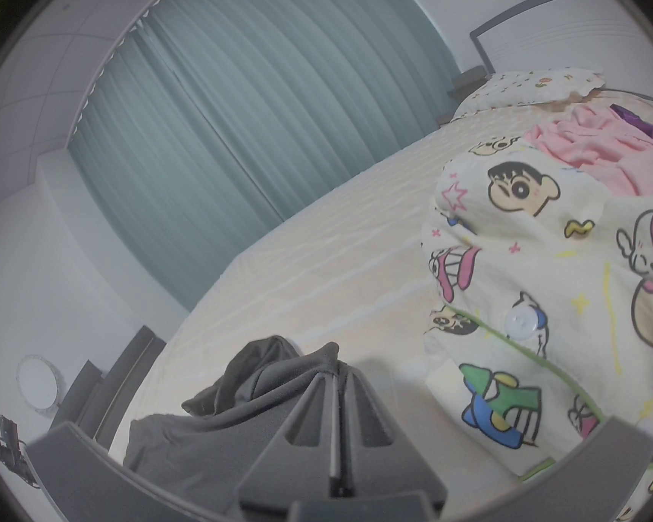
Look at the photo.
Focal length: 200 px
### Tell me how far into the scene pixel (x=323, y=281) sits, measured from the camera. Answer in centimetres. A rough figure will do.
About 29 centimetres

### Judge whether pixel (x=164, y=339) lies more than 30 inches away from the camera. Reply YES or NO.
YES

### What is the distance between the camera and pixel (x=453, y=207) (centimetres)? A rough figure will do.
About 12 centimetres

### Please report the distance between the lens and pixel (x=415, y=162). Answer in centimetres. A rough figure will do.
About 54 centimetres

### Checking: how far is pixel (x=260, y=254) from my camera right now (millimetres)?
About 775 millimetres

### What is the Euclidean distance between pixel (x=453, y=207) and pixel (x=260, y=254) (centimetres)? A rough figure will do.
About 74 centimetres

